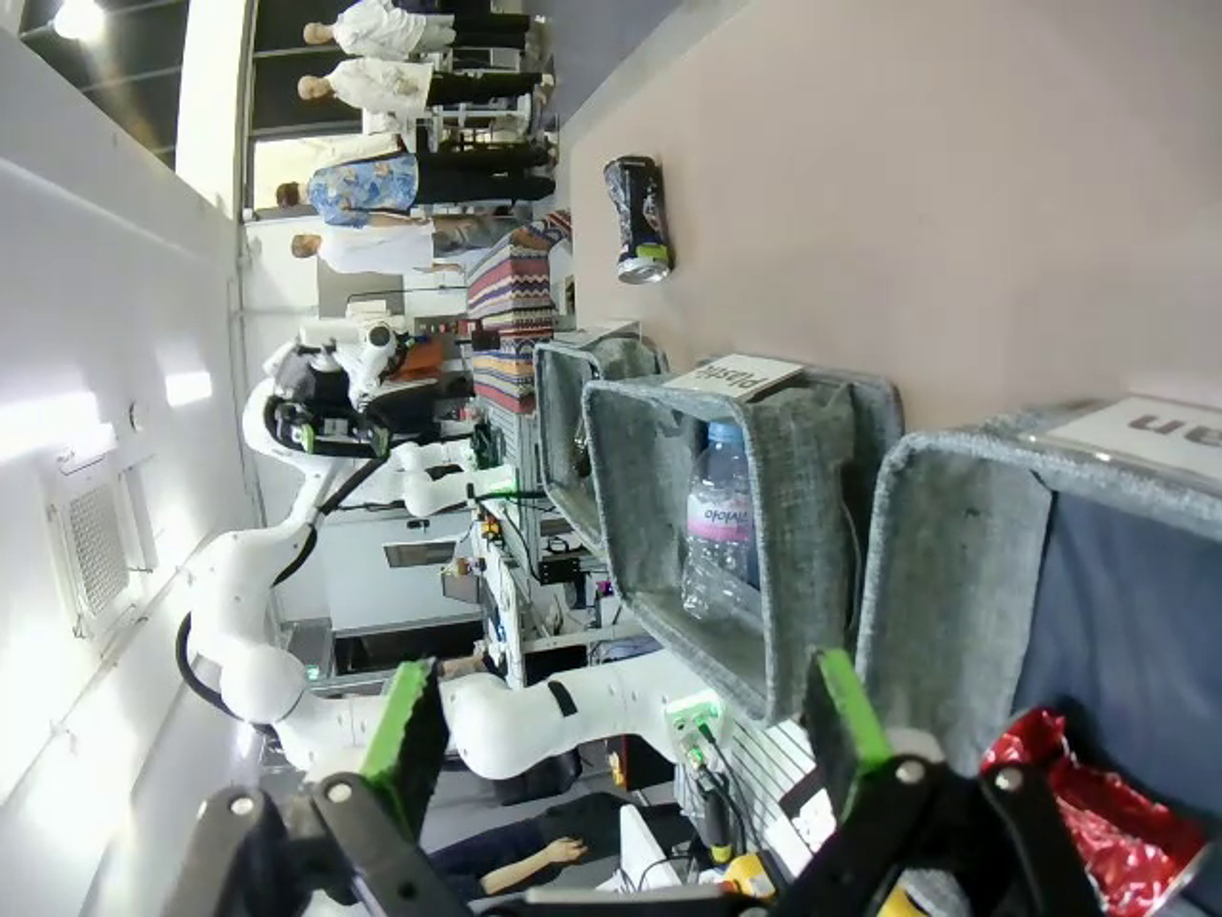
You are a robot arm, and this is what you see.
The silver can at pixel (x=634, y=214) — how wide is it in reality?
0.048 meters
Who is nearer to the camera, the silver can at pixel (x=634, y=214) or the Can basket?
the Can basket
